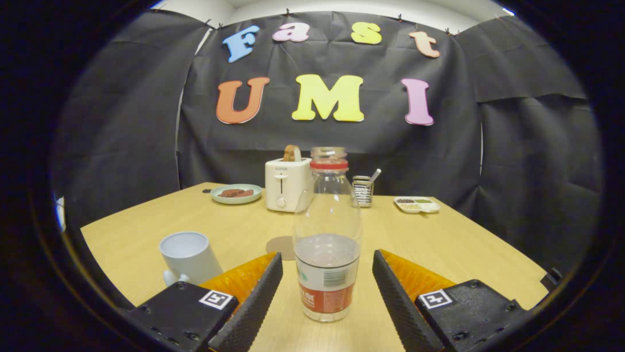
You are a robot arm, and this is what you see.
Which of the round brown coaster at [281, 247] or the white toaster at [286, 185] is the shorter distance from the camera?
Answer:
round brown coaster
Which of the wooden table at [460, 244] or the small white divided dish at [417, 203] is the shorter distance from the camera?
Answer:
wooden table
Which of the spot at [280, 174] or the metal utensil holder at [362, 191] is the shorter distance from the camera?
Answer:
spot at [280, 174]
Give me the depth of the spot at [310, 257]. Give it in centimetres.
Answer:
13.4
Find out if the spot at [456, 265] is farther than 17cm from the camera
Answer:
Yes.
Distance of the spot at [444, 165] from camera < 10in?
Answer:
No.
